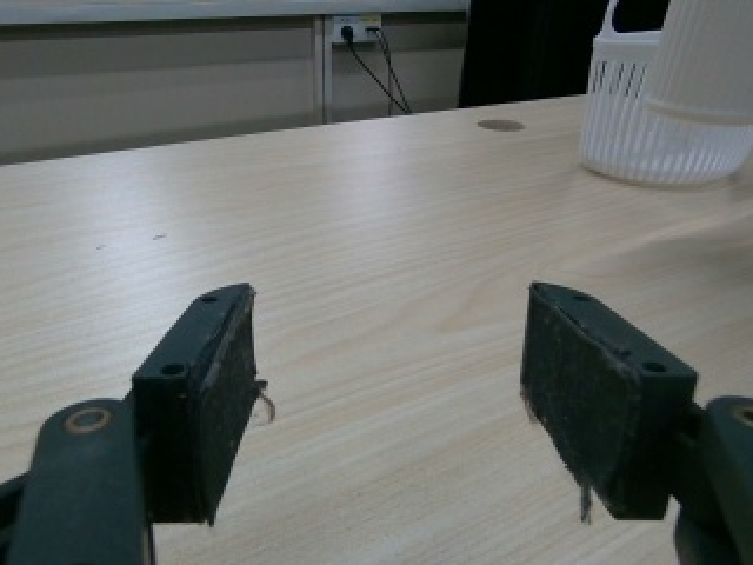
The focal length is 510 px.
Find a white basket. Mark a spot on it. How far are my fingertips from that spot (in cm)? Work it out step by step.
Where the fingertips would meet: pixel (394, 316), depth: about 11.4 cm
White basket: pixel (645, 147), depth: about 36.8 cm
Forward = object depth - fingertip depth = 36.8 - 11.4 = 25.4 cm
Right of the fingertips: about 20.4 cm
Down from the fingertips: about -10.6 cm
Straight-line distance = sqrt(forward^2 + right^2 + down^2) = sqrt(25.4^2 + 20.4^2 + (-10.6)^2) = 34.3 cm
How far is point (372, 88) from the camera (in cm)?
174.6
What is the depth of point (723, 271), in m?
0.272
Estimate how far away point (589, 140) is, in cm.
40.0
